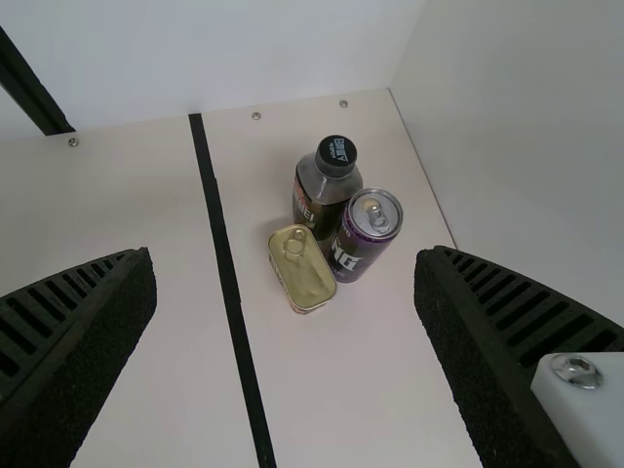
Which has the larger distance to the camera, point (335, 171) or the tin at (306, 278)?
tin at (306, 278)
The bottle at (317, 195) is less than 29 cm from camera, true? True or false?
false
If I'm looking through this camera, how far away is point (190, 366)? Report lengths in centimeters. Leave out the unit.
43.4
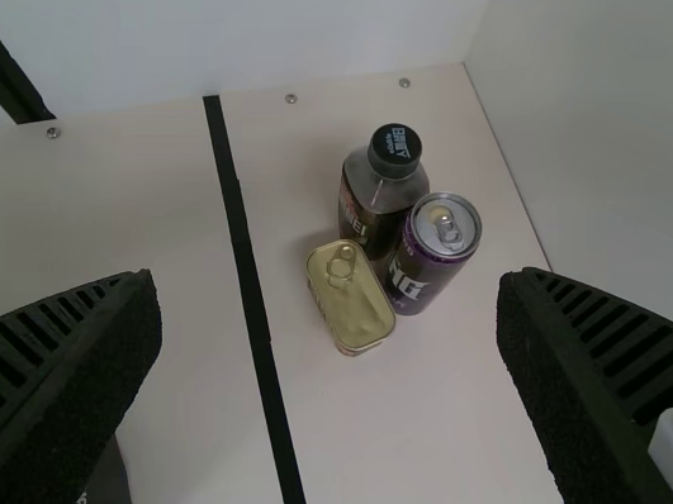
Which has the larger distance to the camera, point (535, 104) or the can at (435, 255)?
point (535, 104)
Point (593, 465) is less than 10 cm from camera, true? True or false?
true
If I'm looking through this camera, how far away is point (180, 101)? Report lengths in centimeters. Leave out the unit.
56.9
